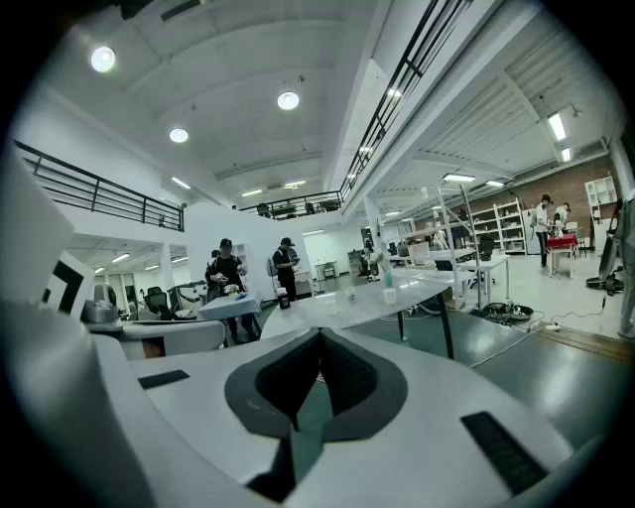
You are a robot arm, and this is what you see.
**Question:** Depth of the point at (242, 192) from the viewer?
**Answer:** 6.63 m

**Question:** What is the depth value of the point at (450, 259)?
**Answer:** 1.58 m

**Question:** Locate any cup and estimate the distance from the camera (m). Not visible? Then just say n/a.
**Answer:** (390, 294), 0.77 m

